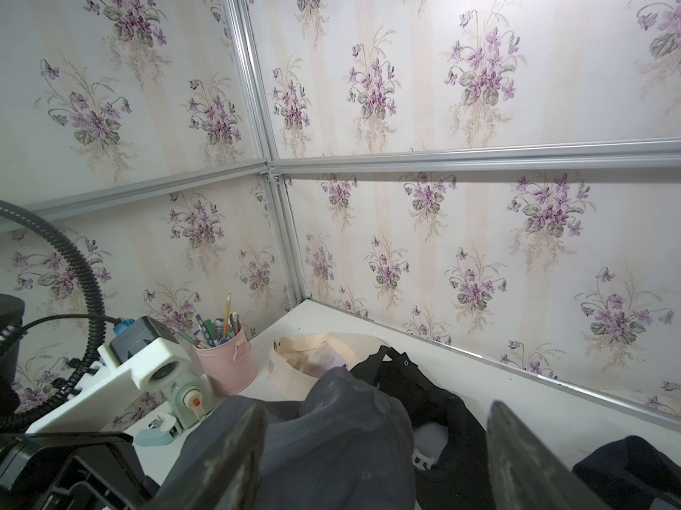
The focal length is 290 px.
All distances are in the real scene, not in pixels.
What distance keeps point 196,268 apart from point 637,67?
855 mm

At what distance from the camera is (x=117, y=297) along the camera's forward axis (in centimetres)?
61.7

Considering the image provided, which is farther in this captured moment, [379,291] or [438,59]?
[379,291]

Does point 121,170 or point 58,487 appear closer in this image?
point 58,487

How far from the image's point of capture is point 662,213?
0.35 meters

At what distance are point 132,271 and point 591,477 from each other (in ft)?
2.67

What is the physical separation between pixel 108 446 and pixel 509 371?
23.94 inches

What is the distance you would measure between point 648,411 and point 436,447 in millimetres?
366

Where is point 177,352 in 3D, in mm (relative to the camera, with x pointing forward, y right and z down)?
(242, -127, 72)

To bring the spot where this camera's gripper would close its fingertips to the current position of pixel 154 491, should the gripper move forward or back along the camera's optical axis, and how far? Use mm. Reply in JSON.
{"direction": "forward", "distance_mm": 123}

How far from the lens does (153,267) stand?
25.77 inches

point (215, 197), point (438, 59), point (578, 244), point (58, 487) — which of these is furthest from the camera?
point (215, 197)

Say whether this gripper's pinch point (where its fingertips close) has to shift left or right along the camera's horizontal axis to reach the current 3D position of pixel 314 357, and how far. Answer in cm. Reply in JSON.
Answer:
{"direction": "left", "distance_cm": 6.2}

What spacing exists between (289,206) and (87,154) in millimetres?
417

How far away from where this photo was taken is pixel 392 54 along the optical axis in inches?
20.24

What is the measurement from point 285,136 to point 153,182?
30.8 centimetres

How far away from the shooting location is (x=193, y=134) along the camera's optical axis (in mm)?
664

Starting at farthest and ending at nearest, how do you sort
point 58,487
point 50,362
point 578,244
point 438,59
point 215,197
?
1. point 215,197
2. point 50,362
3. point 438,59
4. point 578,244
5. point 58,487

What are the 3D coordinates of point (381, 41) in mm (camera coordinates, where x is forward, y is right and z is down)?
(518, 79, -366)

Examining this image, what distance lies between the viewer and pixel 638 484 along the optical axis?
28.1cm

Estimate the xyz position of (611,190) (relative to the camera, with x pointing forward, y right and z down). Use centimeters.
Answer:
(38.2, 40.2, -9.0)

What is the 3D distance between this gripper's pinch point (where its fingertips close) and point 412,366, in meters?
0.47

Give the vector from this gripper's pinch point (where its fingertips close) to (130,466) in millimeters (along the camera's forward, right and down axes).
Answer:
(128, -159, 92)

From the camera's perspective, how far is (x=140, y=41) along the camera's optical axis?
57.3cm

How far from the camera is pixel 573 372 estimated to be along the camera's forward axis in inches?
19.57

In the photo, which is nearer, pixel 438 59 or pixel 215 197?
pixel 438 59

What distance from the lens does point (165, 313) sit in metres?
0.69
